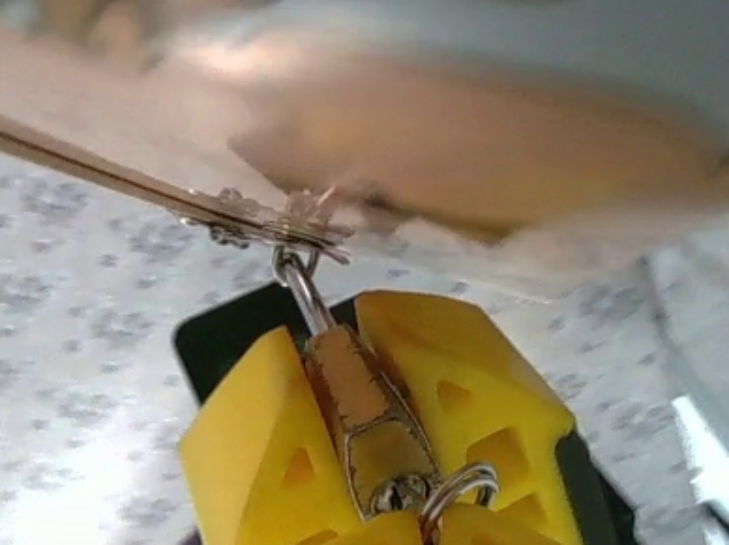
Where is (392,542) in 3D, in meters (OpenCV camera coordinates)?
(0.003, 0.030, 0.081)

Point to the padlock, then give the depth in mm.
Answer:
(362, 414), 98 mm

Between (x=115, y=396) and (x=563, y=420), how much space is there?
593 millimetres

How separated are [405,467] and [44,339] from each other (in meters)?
0.598

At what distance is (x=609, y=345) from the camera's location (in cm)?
59.8

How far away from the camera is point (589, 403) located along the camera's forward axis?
2.029 feet

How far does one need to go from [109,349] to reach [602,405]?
1.384ft

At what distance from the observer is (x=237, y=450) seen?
0.108m

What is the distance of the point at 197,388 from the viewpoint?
0.195 metres

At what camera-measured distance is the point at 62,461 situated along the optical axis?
67.4cm

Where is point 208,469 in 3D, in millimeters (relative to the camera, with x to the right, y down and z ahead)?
(-24, 30, 115)

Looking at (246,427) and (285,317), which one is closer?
(246,427)

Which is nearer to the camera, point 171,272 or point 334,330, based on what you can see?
point 334,330

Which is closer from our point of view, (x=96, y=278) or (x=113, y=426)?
(x=96, y=278)

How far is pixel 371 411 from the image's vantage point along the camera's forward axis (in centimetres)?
9.8

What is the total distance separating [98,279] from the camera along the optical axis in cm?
61.0

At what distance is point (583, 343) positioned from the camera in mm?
599

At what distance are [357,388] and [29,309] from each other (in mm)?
590
